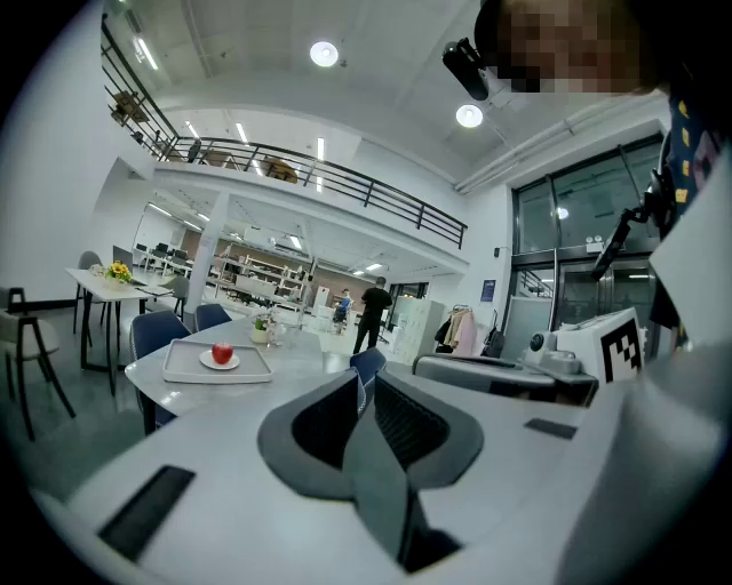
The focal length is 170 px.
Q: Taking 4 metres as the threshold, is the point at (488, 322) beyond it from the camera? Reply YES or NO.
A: NO
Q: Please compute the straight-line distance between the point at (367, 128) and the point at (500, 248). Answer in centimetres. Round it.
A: 397 centimetres
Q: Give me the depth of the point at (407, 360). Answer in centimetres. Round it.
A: 416 centimetres
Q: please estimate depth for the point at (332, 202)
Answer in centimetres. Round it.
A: 289 centimetres
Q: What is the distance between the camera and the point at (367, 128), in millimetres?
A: 3138 millimetres
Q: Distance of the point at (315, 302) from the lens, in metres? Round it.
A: 6.62 metres
